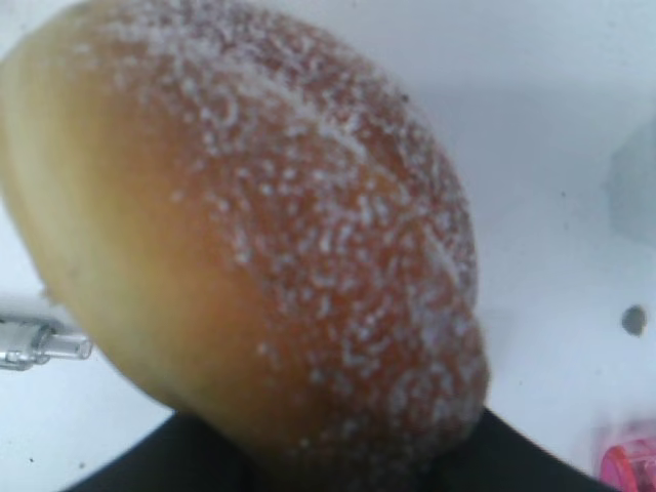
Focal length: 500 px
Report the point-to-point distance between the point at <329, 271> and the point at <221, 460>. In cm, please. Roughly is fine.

3 centimeters or so.

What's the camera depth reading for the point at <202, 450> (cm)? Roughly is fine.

About 7 centimeters.

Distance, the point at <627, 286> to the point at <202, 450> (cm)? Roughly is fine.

Roughly 10 centimeters.

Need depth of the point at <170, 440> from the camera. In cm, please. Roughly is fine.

Estimated at 7 centimeters.

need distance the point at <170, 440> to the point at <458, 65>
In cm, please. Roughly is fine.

Straight line: 8 centimeters.

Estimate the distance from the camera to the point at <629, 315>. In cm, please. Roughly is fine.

Maybe 12 centimeters.

